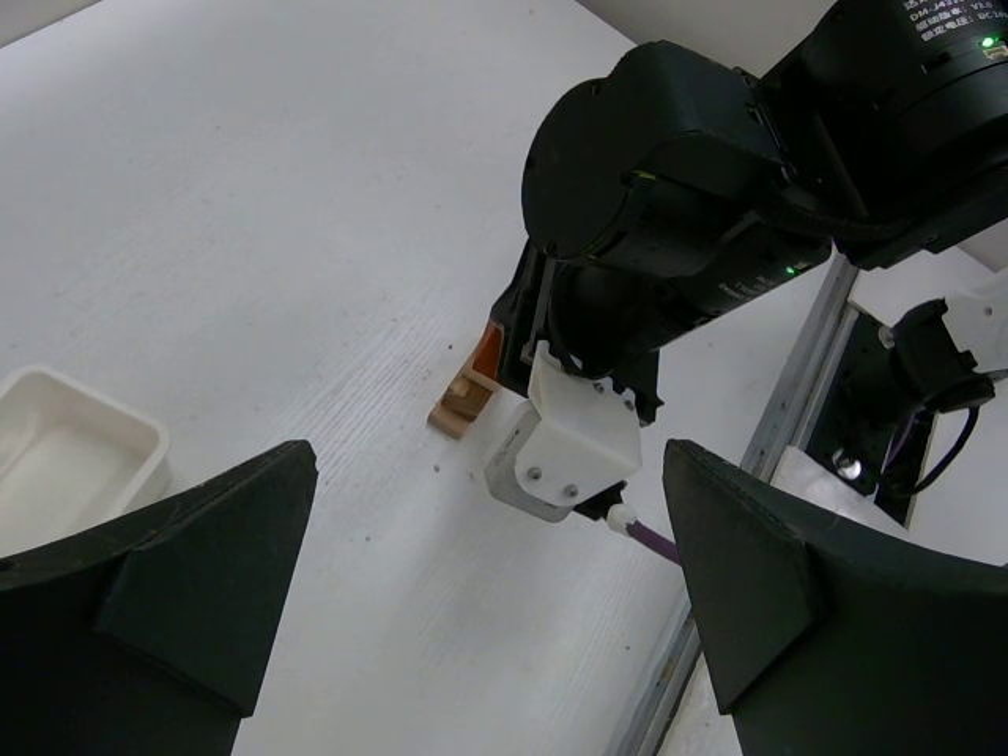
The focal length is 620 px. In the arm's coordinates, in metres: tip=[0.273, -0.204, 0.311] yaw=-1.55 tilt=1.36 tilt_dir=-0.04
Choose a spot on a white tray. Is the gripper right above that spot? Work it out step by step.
White tray: pixel (71, 449)
Going straight down, the gripper lands at: (385, 604)
Offset right in the image ≈ -0.209 m
Offset up in the image ≈ 0.087 m
Image right, in the arm's axes = (cos(yaw), sin(yaw)) = (cos(-1.55), sin(-1.55)) = (0.021, -1.000)
Image up, in the arm's axes = (-sin(yaw), cos(yaw)) = (1.000, 0.021)
Move = offset right × image right + offset up × image up = -0.209 × (0.021, -1.000) + 0.087 × (1.000, 0.021) = (0.083, 0.211) m
New position = tip + move = (0.273, -0.204) + (0.083, 0.211) = (0.356, 0.007) m
Distance to move = √(0.083² + 0.211²) = 0.227 m
Lined up (within 0.02 m)? 0.227 ≥ 0.02, so no
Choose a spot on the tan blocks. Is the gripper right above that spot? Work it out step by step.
Tan blocks: pixel (460, 407)
Going straight down, the gripper lands at: (385, 604)
Offset right in the image ≈ 0.041 m
Offset up in the image ≈ 0.135 m
Image right, in the arm's axes = (cos(yaw), sin(yaw)) = (cos(-1.55), sin(-1.55)) = (0.021, -1.000)
Image up, in the arm's axes = (-sin(yaw), cos(yaw)) = (1.000, 0.021)
Move = offset right × image right + offset up × image up = 0.041 × (0.021, -1.000) + 0.135 × (1.000, 0.021) = (0.136, -0.038) m
New position = tip + move = (0.273, -0.204) + (0.136, -0.038) = (0.409, -0.242) m
Distance to move = √(0.136² + (-0.038)²) = 0.141 m
Lined up (within 0.02 m)? 0.141 ≥ 0.02, so no
